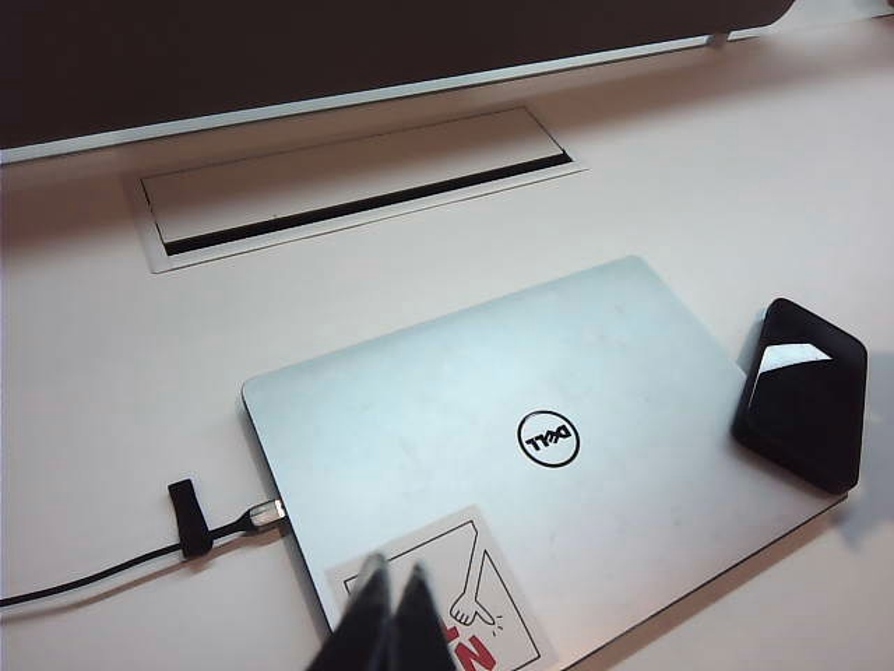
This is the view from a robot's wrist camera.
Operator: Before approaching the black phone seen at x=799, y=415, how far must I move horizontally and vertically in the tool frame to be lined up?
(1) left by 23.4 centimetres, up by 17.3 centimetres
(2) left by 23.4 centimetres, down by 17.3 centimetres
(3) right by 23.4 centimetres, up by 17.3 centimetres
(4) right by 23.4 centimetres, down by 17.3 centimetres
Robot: 4
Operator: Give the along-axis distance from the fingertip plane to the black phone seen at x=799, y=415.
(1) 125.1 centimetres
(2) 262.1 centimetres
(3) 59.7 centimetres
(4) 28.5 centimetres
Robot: 4
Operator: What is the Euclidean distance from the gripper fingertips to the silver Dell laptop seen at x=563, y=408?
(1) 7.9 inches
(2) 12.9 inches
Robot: 2
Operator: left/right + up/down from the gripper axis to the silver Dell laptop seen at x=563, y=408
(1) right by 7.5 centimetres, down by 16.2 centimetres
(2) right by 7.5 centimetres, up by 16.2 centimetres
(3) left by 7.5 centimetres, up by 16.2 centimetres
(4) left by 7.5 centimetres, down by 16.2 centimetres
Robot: 1
